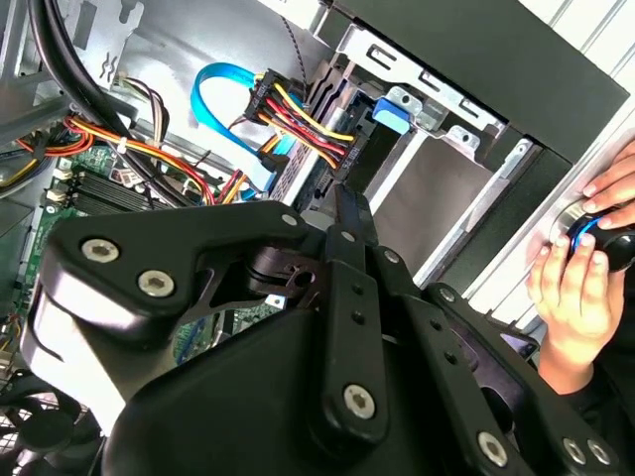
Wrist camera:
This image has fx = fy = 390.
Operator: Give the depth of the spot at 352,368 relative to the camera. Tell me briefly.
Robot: Roughly 2.7 inches from the viewpoint.
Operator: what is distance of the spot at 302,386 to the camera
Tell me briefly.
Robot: 2.8 inches from the camera.
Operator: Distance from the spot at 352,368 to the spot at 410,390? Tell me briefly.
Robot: 0.8 inches or so.
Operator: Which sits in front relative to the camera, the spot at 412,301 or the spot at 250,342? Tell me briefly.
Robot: The spot at 250,342 sits closer.
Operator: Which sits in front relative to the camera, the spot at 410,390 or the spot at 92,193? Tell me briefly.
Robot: The spot at 410,390.
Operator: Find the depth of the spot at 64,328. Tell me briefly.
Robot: Roughly 2.7 inches.
